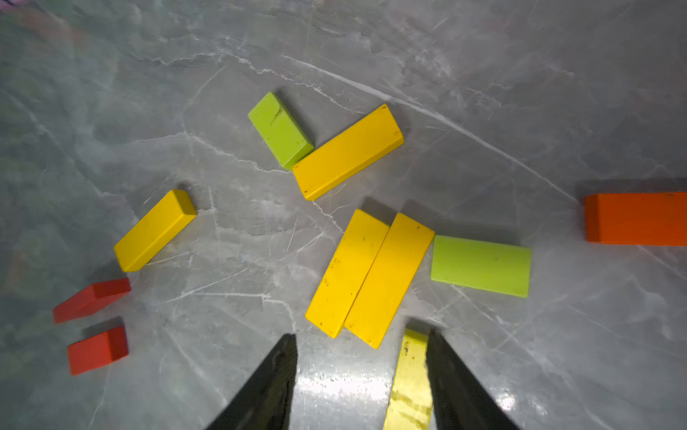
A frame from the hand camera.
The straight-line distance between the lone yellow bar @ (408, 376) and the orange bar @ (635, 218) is 167 mm.
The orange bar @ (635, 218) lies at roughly 143 mm from the camera.
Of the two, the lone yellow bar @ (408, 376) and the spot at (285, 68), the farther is the spot at (285, 68).
